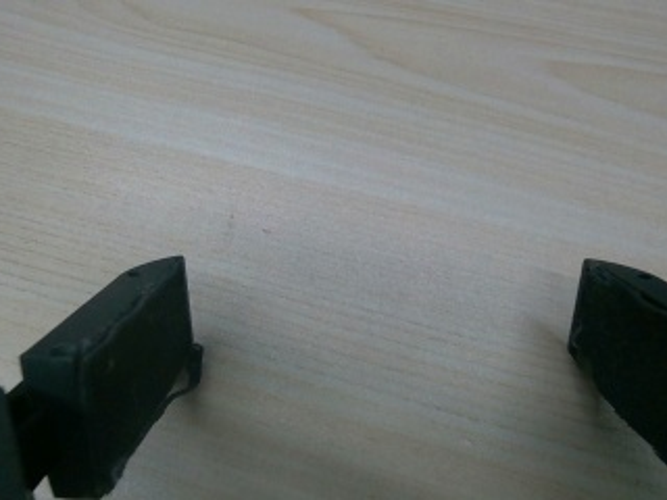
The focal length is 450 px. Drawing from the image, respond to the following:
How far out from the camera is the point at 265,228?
117 mm

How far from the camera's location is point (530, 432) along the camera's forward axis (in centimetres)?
9.3

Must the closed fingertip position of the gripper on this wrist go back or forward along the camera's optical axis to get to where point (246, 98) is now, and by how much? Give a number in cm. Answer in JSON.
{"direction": "forward", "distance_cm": 2.6}

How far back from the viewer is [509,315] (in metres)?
0.105

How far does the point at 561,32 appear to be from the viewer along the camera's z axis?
0.152 metres

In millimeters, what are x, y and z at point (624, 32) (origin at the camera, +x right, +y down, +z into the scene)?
(100, -75, 152)

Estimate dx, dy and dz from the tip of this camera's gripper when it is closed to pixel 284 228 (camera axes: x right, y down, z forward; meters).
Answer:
(-0.023, -0.012, 0.004)

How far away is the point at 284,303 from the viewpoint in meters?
0.107

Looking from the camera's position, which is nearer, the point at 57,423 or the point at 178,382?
the point at 57,423

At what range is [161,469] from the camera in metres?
0.091

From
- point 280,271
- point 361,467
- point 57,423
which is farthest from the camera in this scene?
point 280,271

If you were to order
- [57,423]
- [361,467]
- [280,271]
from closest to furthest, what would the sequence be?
1. [57,423]
2. [361,467]
3. [280,271]

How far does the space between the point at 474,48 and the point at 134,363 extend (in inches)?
5.48

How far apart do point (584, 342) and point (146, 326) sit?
8.0 centimetres

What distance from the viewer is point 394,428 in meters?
0.093

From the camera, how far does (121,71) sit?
14.5cm

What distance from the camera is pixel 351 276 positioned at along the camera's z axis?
0.361 feet

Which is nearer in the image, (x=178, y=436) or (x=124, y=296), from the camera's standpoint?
(x=124, y=296)

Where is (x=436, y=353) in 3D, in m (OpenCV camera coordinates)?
(0.023, 0.023, 0.101)

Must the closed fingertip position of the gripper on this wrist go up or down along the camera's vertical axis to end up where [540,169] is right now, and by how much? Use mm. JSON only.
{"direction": "up", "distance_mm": 29}

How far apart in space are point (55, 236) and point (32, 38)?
8.3 cm

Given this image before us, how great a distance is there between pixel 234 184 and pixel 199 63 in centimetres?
5.1

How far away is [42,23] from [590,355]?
193mm

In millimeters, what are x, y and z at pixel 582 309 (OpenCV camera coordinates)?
(47, 11, 85)

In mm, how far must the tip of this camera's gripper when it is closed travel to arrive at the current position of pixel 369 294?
7

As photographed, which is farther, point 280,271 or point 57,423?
point 280,271

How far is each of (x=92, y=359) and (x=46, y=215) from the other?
0.260 ft
